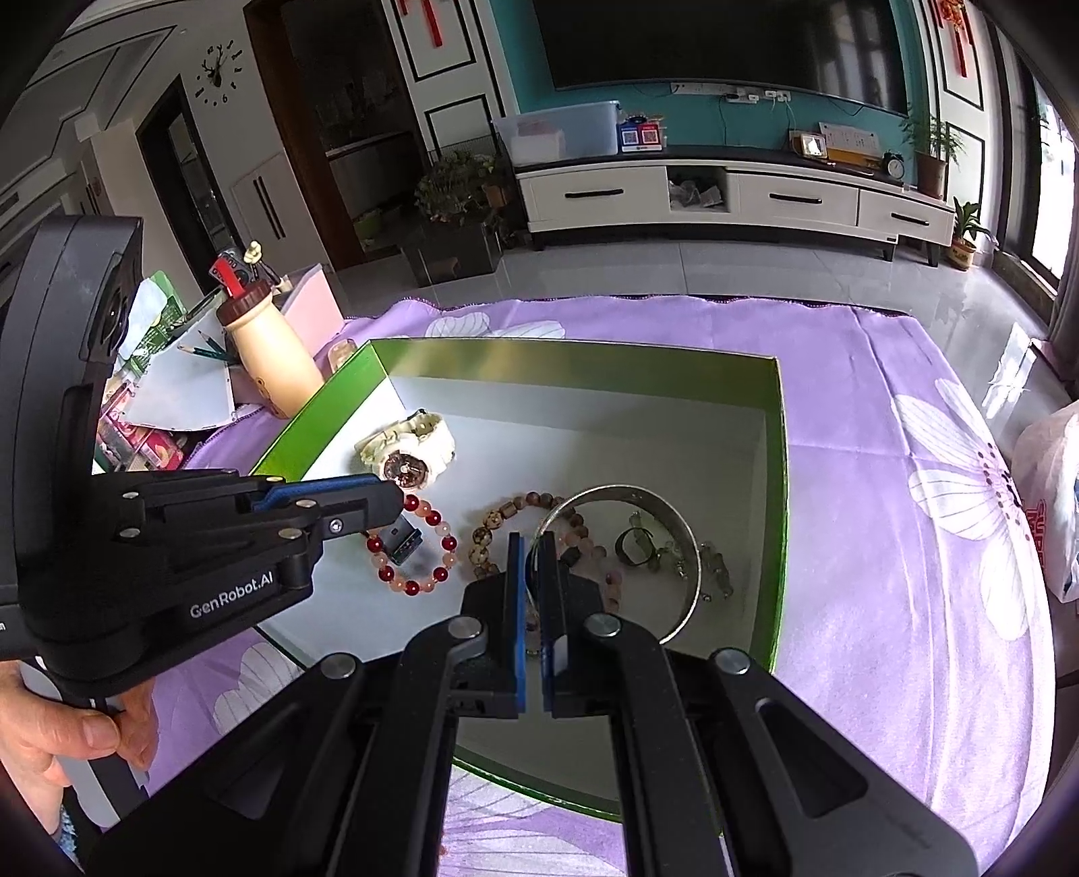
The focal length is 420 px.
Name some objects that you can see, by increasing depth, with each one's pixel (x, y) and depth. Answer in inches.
- brown bead bracelet: [577, 537], 8.5 in
- green box: [703, 432], 9.1 in
- beige bottle: [276, 359], 13.6 in
- white tv cabinet: [763, 190], 48.3 in
- clear plastic storage bin: [589, 130], 49.9 in
- green potted plant: [457, 239], 60.6 in

